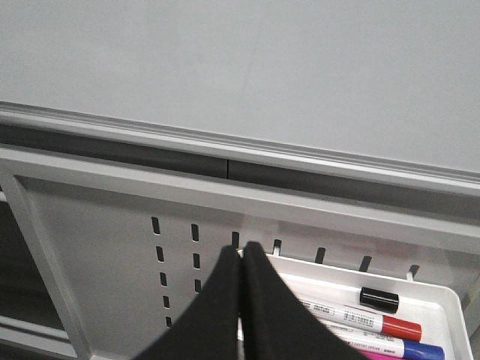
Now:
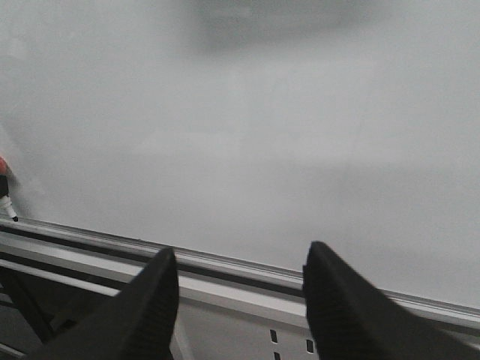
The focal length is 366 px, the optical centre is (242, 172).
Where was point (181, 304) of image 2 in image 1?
[41, 194]
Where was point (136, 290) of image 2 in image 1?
on the gripper
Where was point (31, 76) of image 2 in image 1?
out of view
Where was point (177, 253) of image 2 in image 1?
[30, 111]
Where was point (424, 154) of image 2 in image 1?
out of view
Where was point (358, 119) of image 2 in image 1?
out of view
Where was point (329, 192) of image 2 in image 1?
[222, 11]
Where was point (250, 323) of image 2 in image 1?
[128, 211]
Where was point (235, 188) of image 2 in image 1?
[105, 8]
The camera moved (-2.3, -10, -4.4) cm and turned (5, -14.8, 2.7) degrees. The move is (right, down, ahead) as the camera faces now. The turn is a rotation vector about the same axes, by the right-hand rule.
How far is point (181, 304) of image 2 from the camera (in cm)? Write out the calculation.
Match in image 1: (41, 194)
Lens distortion: small
With the camera's turn undone = (41, 194) rotated by (-5, 14.8, -2.7) degrees = (151, 229)
Parallax in y = 229 - 304 = -75 px
Pixels from centre = 229 - 172 = 57 px
Depth = (focal length * move down - pixels from centre * move ahead) / parallax = (366 * (-10) - 57 * (-4.4)) / (-75) = (-3660 - (-250.8)) / (-75) = -3409.2 / (-75) = 45.5 cm
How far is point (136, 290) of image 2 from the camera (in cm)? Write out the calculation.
Match in image 1: it moves with the camera, so can't triangulate
Depth: about 8.5 cm
